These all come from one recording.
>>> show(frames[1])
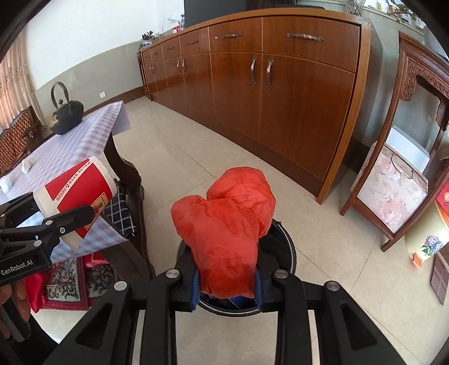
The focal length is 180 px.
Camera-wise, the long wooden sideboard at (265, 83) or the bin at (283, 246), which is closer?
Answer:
the bin
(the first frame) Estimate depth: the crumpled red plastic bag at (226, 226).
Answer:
around 0.094 m
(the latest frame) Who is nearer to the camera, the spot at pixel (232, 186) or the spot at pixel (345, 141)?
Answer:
the spot at pixel (232, 186)
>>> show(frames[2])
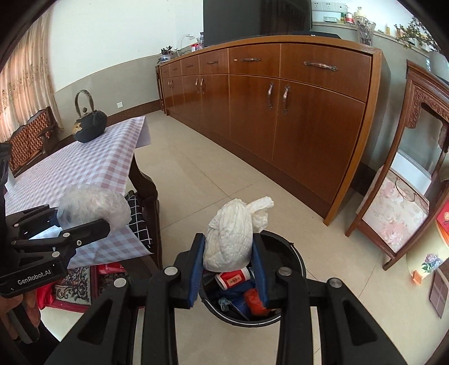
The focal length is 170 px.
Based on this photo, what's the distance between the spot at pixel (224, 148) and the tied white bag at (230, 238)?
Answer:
around 1.208 m
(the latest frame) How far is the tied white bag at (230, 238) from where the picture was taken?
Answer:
around 0.099 m
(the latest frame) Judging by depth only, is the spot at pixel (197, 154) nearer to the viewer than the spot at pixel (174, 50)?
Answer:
yes
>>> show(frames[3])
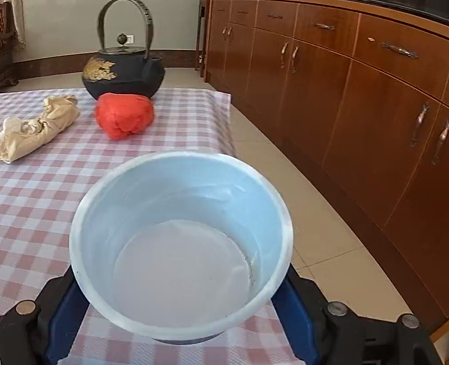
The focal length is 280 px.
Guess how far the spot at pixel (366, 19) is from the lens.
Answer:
around 0.715 m
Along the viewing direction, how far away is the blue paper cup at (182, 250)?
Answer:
around 0.126 m
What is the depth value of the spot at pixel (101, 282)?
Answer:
around 0.093 m
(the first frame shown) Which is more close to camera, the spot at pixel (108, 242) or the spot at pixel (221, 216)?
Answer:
the spot at pixel (221, 216)
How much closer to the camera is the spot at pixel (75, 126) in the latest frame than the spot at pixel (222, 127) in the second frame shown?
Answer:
0.779 m
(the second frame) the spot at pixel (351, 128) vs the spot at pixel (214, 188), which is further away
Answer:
the spot at pixel (214, 188)
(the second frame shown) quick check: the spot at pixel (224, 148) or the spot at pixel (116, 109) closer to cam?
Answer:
the spot at pixel (224, 148)
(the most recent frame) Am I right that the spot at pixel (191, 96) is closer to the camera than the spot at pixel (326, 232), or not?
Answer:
yes
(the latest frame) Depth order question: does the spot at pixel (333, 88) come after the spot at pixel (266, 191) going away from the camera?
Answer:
yes
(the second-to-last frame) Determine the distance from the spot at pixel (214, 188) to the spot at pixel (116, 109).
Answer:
around 2.355 m
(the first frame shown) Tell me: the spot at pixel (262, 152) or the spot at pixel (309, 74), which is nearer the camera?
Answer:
the spot at pixel (309, 74)
